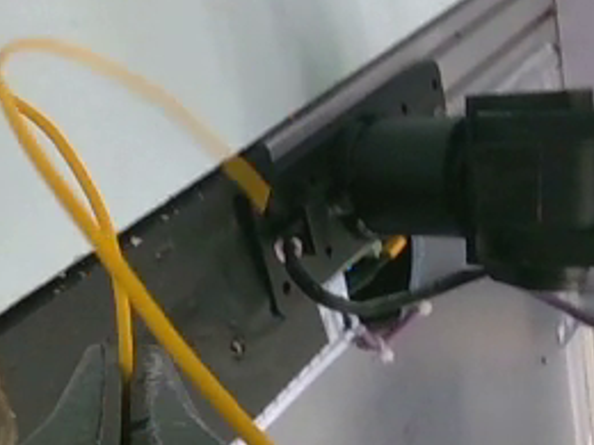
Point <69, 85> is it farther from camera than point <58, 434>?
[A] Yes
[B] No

A

